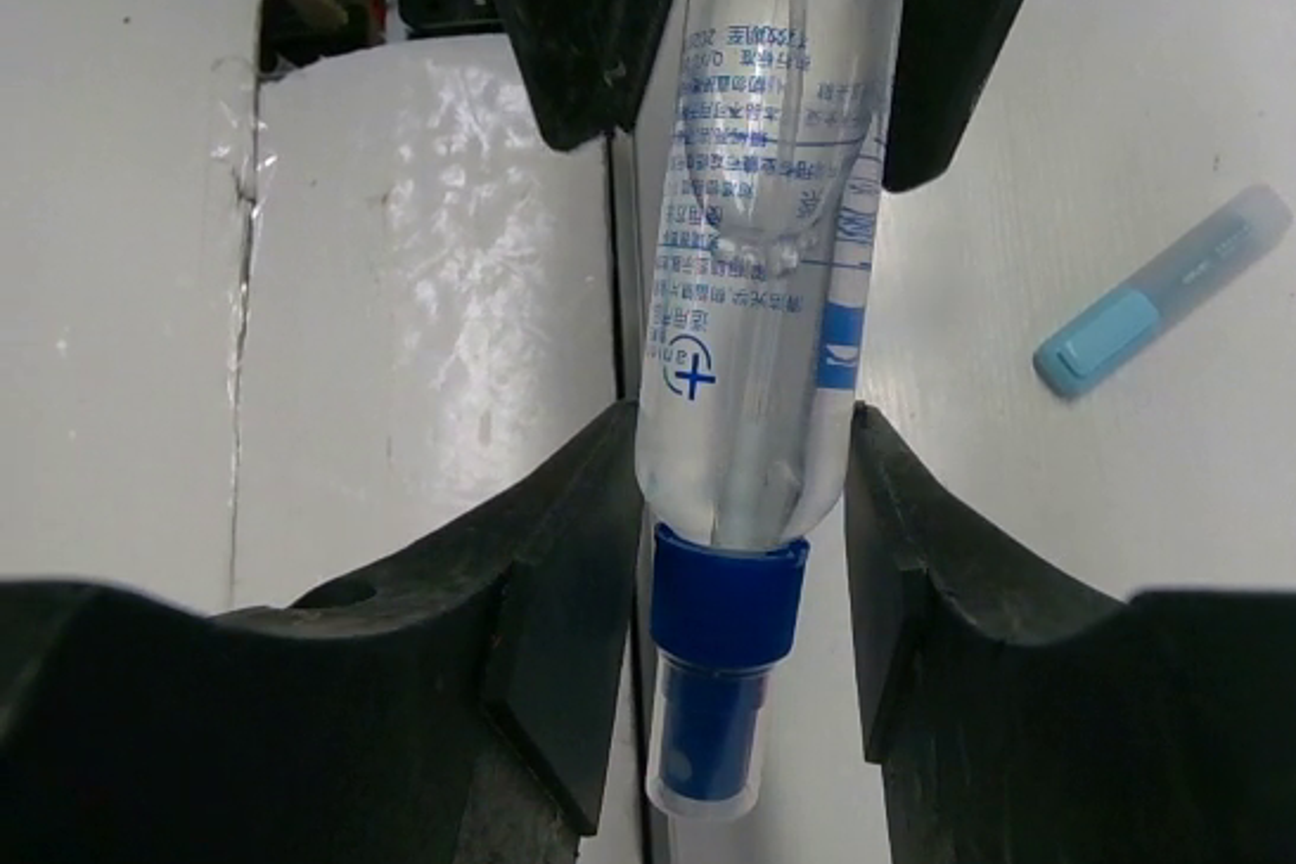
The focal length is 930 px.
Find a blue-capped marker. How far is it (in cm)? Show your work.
Position in the image: (1166, 289)
Endpoints: (1143, 265), (1184, 317)
Size in the image = sqrt((1184 - 1143)^2 + (317 - 265)^2) = 66 px
Real size: about 2.6 cm
Distance = focal length * real size / size in the image = 930 * 2.6 / 66 = 36.6 cm
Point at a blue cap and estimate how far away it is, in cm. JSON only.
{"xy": [723, 607], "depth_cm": 12.8}
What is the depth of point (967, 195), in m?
0.379
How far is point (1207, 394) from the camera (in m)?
0.358
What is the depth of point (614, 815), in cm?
32.1
